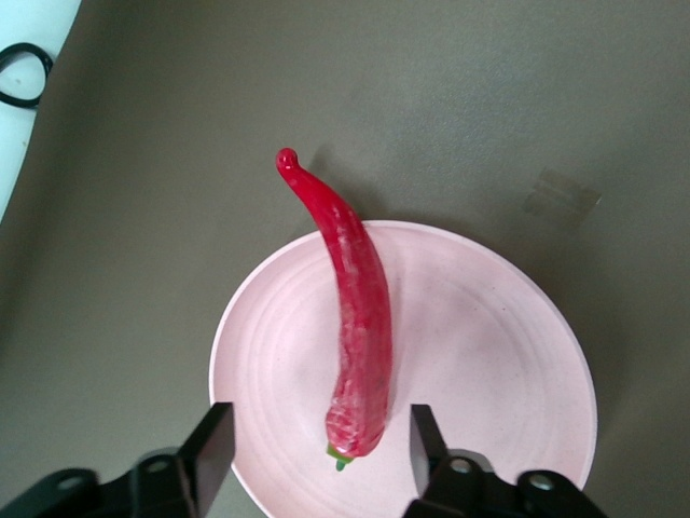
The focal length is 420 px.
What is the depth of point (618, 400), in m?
0.21
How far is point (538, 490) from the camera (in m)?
0.10
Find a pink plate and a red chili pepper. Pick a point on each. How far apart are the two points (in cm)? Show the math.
Pink plate: pixel (485, 356), depth ≈ 21.0 cm
Red chili pepper: pixel (356, 325), depth ≈ 21.3 cm
Gap in the image plane ≈ 6.7 cm
Depth gap = 21.3 - 21.0 = 0.3 cm
Distance = √(gap in the image plane² + depth gap²) = √(6.7² + 0.3²) = 6.7 cm
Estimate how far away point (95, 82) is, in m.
0.25
